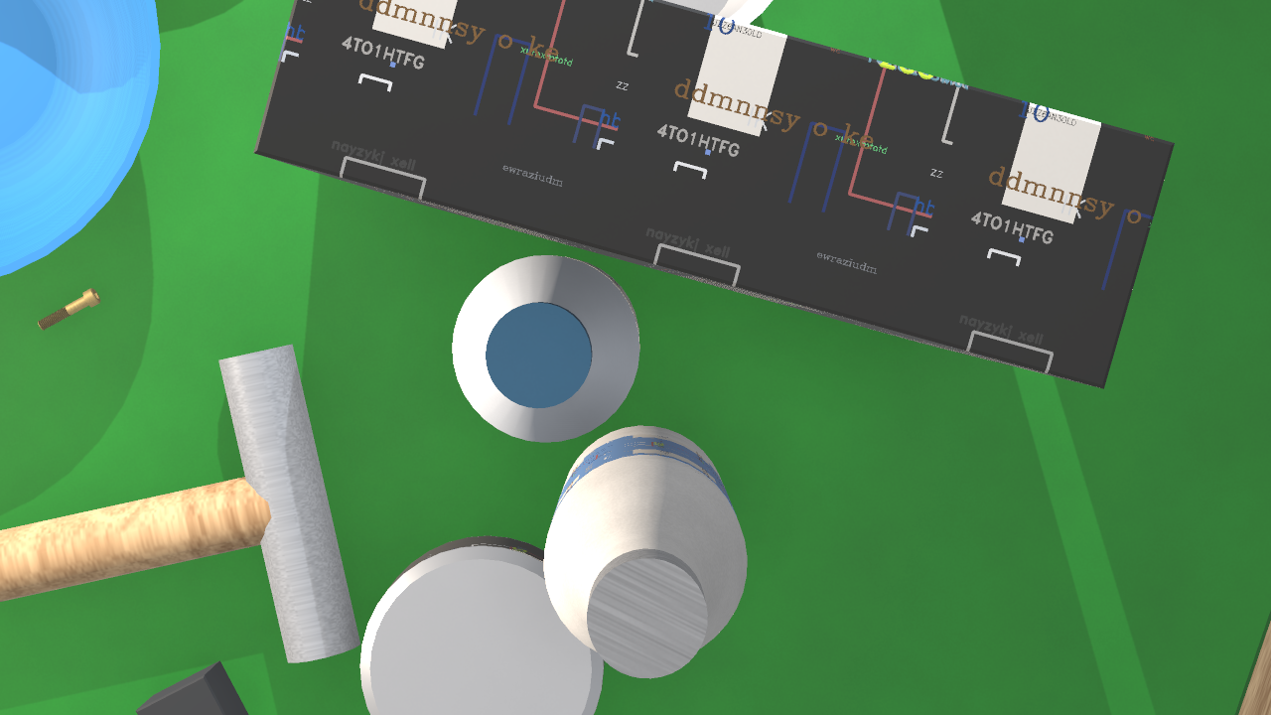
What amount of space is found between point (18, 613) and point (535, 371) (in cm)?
26.9

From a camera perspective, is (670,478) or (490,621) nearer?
(670,478)

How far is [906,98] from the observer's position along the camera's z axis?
437mm

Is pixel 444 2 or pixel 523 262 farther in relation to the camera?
pixel 523 262

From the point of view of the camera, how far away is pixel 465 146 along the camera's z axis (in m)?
0.437

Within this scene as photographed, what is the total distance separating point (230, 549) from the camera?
70.6 cm

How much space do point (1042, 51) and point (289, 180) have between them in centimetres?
27.5

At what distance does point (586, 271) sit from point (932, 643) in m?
0.215

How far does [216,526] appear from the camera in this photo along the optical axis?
699mm

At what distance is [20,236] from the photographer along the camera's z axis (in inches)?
27.24

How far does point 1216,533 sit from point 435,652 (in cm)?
28.5

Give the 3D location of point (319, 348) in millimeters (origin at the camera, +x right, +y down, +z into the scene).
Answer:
(-115, -3, 721)

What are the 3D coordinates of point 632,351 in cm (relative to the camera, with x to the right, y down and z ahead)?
(-0.1, -0.2, 60.7)

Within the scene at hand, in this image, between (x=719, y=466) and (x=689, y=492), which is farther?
(x=719, y=466)

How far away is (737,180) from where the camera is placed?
0.438 m

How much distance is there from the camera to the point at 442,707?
0.692m

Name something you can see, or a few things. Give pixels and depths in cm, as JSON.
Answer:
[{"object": "bottle", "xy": [644, 551], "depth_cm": 50.4}]

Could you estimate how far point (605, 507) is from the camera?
1.849ft
